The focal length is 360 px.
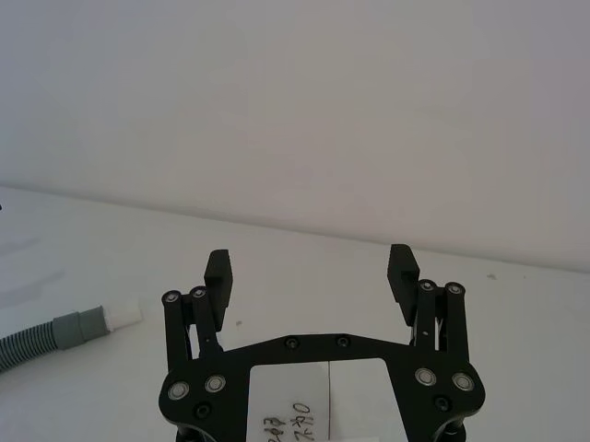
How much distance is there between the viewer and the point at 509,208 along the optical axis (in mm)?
410

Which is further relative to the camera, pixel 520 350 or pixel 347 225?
pixel 347 225

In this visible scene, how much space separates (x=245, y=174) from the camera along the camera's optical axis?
45.1cm

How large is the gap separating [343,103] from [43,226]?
0.381m

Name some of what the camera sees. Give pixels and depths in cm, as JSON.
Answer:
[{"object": "grey cuff", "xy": [79, 324], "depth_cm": 29.0}]

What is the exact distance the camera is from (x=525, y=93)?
1.139ft

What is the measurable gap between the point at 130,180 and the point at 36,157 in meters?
0.137

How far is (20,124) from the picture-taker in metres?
0.467

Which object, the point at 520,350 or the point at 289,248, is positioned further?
the point at 289,248

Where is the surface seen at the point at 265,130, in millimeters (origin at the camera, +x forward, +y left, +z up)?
(416, 35, 104)

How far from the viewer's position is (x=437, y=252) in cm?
44.7

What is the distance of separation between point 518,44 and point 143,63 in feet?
1.249

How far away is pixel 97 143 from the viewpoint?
46.5cm

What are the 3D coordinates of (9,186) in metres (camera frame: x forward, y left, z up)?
(0.524, 0.419, 0.050)

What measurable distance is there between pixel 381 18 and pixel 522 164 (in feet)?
0.692

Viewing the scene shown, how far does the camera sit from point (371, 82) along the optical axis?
0.367 m

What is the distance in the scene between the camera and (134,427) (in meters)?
0.242
